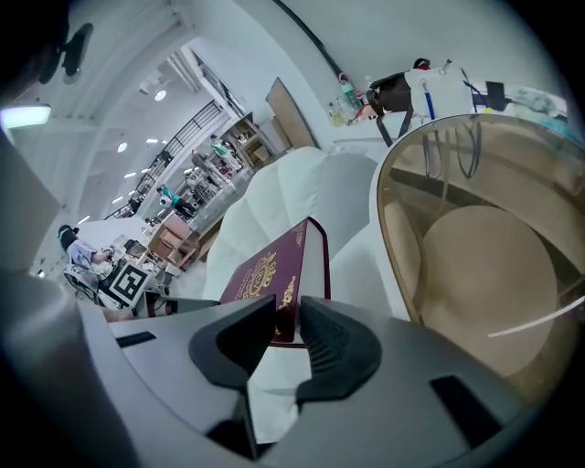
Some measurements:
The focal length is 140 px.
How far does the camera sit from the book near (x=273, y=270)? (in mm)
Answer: about 143 millimeters
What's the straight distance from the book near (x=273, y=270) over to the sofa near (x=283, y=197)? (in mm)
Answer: about 484 millimeters
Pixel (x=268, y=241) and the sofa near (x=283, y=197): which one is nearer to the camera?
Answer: the sofa near (x=283, y=197)
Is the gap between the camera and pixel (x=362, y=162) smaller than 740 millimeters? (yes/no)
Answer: yes
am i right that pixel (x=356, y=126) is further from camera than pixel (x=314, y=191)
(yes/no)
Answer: yes
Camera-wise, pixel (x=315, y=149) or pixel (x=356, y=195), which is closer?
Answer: pixel (x=356, y=195)
